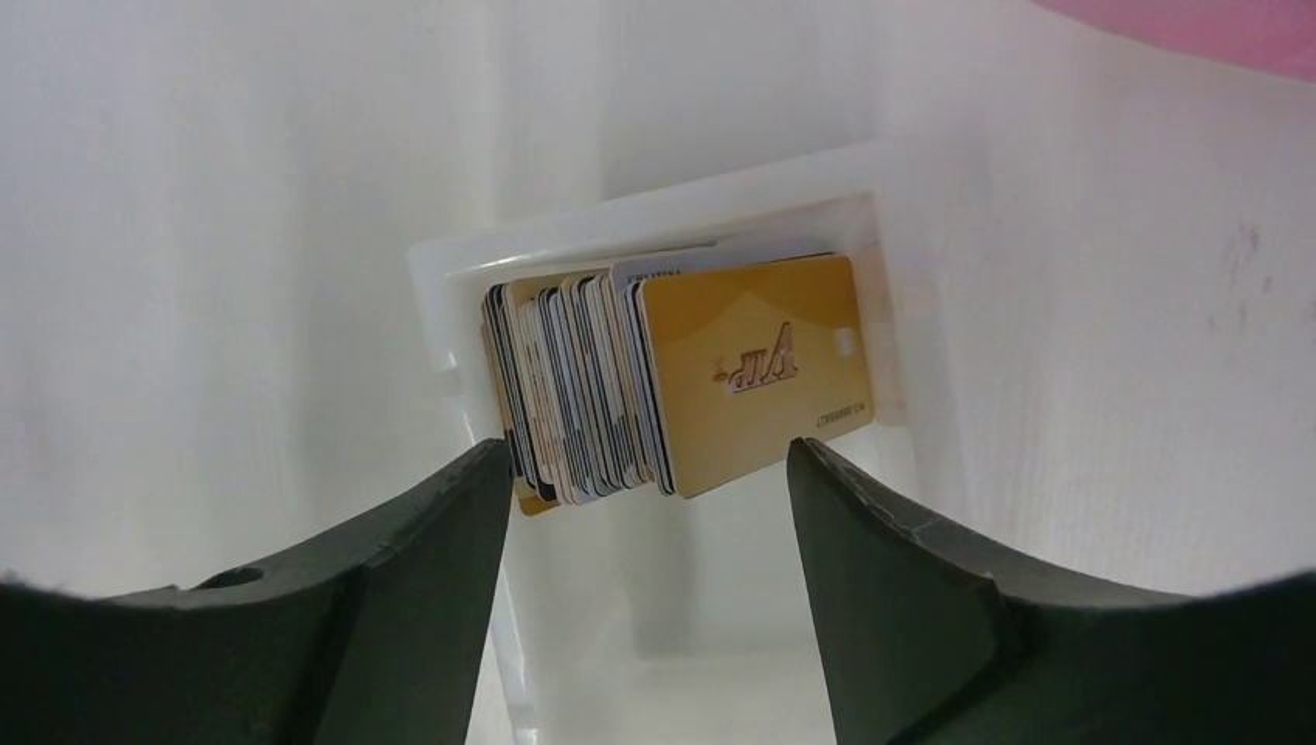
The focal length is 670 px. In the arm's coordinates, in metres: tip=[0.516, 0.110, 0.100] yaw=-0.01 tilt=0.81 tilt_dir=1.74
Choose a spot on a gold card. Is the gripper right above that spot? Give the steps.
Gold card: pixel (753, 365)
Going straight down, the gripper lands at: (661, 436)
Error right in the image ≈ 0.021 m
Error up in the image ≈ 0.015 m
Image right, in the arm's axes = (cos(yaw), sin(yaw)) = (cos(-0.01), sin(-0.01)) = (1.000, -0.010)
Image up, in the arm's axes = (-sin(yaw), cos(yaw)) = (0.010, 1.000)
Move = error right · image right + error up · image up = 0.021 · (1.000, -0.010) + 0.015 · (0.010, 1.000) = (0.021, 0.015) m
New position = tip + move = (0.516, 0.110) + (0.021, 0.015) = (0.537, 0.125) m
Length of the move = √(0.021² + 0.015²) = 0.026 m
Lined up (within 0.02 m)? 0.026 ≥ 0.02, so no
